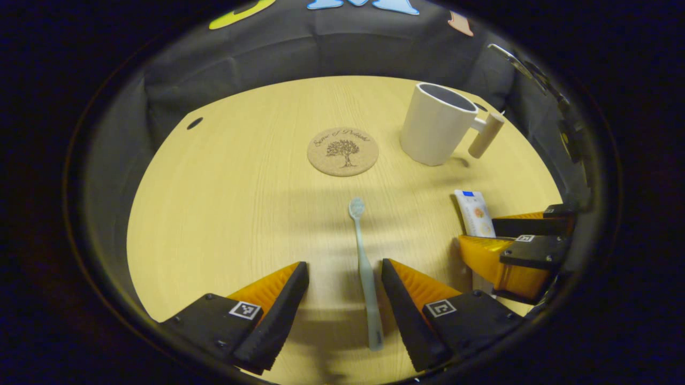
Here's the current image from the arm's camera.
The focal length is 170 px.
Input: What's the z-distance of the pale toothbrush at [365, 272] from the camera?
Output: Around 147 mm.
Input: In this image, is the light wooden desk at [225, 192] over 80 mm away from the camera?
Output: Yes.
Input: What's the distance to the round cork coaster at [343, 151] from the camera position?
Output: Around 225 mm.
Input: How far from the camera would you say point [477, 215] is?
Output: Around 161 mm.
